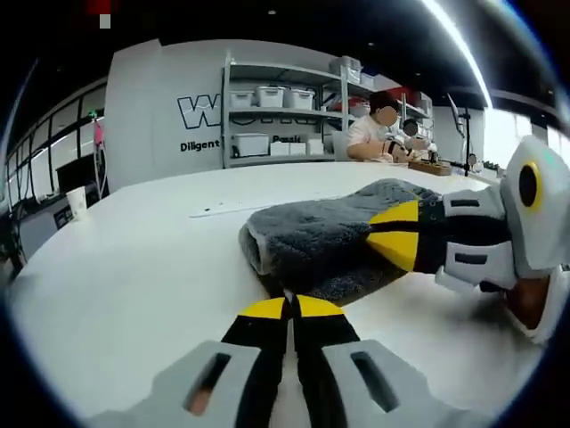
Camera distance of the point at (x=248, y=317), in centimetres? Depth: 8.3 centimetres.
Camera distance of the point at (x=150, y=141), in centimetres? Depth: 183.0 centimetres.
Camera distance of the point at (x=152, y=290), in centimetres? Depth: 12.6 centimetres.
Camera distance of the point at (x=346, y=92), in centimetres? Depth: 207.2 centimetres.
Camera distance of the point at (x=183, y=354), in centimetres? Depth: 7.7 centimetres.
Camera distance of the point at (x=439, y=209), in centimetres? Depth: 11.5 centimetres.
